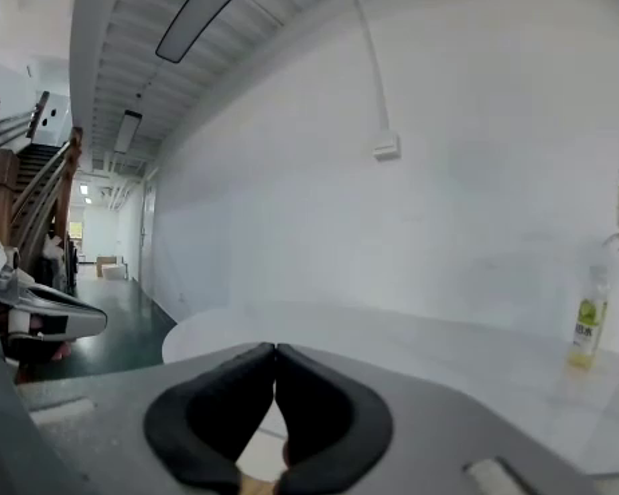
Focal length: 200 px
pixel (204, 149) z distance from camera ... 1513 millimetres
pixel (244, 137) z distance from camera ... 1178 millimetres
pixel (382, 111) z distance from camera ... 698 millimetres
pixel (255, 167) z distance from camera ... 1099 millimetres
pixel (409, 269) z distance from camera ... 655 millimetres
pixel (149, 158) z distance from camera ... 2591 millimetres
